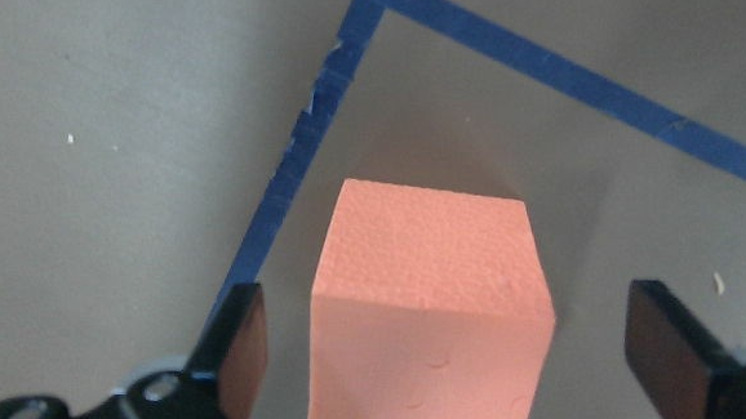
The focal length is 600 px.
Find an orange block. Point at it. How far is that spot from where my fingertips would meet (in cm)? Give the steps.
Where the fingertips would meet: at (443, 296), depth ≈ 15.9 cm
Orange block: at (431, 333), depth ≈ 14.6 cm
Forward = object depth - fingertip depth = 14.6 - 15.9 = -1.3 cm
Right of the fingertips ≈ -0.4 cm
Down from the fingertips ≈ 0.6 cm
Straight-line distance = √(forward² + right² + down²) = √((-1.3)² + (-0.4)² + 0.6²) = 1.5 cm
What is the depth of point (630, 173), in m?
0.191
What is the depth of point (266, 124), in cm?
19.4
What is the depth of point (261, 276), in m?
0.217
